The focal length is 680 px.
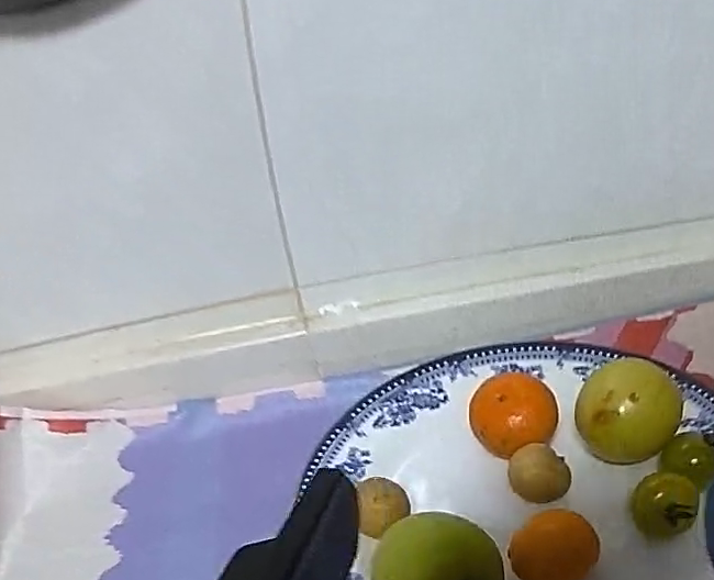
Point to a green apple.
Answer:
(438,576)

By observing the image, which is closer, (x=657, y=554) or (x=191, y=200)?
(x=657, y=554)

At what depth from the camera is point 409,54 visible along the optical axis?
1.013ft

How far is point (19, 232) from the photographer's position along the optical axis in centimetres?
33.7

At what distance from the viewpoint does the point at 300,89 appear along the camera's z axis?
315 millimetres

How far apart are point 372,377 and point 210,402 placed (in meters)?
0.095

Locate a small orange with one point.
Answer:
(554, 548)

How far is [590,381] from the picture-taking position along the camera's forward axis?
287 millimetres

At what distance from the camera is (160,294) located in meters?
0.364

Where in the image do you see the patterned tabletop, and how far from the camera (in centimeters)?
(24, 551), 31.3 centimeters

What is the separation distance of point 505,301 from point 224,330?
0.157 m

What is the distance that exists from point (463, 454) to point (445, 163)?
0.146 meters

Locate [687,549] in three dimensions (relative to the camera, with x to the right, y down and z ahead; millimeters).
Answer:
(132, 109, 239)

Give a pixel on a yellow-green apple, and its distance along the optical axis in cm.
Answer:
(628, 411), 26.8 cm

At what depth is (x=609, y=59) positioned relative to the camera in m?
0.313

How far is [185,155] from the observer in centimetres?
32.7

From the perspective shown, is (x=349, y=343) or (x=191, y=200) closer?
(x=191, y=200)

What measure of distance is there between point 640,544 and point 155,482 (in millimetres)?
244

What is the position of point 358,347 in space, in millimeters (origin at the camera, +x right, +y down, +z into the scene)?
(1, 31, 371)

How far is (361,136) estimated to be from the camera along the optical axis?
12.94 inches

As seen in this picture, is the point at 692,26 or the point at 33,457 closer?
the point at 692,26
